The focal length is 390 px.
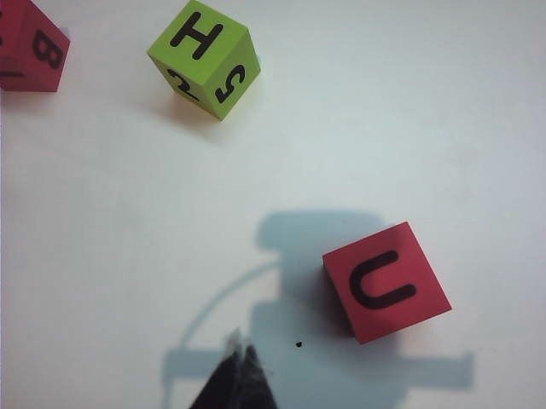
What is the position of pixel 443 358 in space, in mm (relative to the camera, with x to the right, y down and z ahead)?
(100, 94, 235)

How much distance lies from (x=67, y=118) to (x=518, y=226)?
341 mm

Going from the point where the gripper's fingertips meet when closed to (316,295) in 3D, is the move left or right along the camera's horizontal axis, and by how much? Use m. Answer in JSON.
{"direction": "right", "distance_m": 0.034}

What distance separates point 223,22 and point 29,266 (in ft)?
0.73

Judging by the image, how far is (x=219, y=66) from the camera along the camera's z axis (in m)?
0.26

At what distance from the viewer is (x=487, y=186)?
259 mm

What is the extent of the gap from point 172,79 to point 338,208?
0.15 meters

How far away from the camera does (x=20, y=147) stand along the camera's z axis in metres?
0.31

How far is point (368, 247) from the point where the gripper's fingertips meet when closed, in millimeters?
129

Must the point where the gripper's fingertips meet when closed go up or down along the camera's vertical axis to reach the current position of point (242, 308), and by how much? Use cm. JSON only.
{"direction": "down", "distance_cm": 3.3}

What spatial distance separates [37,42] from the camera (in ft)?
0.98

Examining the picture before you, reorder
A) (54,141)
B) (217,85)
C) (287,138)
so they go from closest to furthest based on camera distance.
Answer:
(217,85)
(287,138)
(54,141)

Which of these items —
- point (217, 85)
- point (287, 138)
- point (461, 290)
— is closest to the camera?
point (461, 290)

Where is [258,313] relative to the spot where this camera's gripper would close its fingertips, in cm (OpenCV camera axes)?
(-0.4, 3.5, 16.0)

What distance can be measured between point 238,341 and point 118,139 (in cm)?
17.9

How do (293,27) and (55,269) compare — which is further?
(293,27)

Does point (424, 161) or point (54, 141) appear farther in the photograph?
point (54, 141)

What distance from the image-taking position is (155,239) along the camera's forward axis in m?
0.28

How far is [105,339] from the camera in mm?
264

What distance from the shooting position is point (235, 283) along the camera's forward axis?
0.26 meters

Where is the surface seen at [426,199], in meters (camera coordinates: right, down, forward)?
(0.100, -0.002, 0.262)

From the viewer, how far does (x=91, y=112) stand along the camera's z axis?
0.32 m

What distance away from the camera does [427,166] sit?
0.27 meters

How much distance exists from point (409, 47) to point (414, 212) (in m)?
0.13

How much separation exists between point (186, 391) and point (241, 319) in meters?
0.06

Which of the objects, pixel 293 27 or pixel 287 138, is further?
pixel 293 27

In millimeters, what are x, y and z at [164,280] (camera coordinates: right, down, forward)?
(-79, 54, 270)
